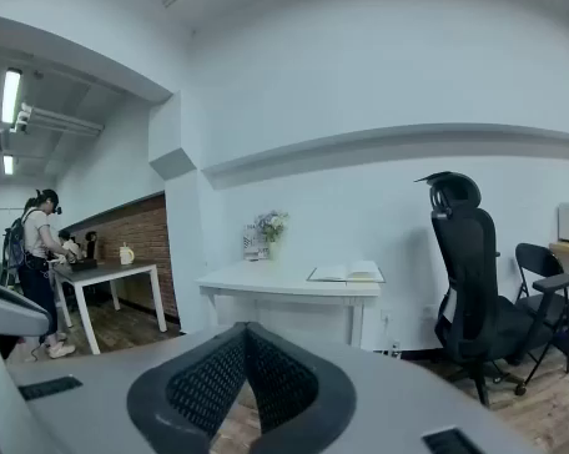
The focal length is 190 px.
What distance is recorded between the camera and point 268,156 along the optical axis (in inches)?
50.63

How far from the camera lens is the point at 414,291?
108.5 cm

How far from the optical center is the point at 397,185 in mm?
1109

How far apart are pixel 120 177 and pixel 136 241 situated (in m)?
0.85

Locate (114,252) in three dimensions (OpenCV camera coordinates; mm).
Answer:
(-2505, 387, 2076)

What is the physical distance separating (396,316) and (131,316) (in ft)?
9.03

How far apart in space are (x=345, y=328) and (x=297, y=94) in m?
1.59

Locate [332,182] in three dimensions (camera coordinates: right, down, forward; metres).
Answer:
(0.316, -0.286, 1.221)

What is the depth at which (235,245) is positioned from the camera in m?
1.43

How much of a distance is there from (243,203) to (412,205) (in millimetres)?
1139

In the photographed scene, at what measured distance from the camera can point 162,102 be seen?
48.09 inches

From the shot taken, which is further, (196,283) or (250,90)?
(250,90)

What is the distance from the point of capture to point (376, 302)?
638 mm

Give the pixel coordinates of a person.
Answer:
[36,273]

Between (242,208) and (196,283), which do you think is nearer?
(196,283)

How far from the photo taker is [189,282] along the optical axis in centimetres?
136.3

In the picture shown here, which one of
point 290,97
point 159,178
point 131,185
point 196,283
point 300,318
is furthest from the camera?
point 131,185

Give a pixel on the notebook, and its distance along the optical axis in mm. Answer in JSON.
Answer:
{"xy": [348, 273], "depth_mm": 795}

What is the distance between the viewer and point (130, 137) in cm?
168.0
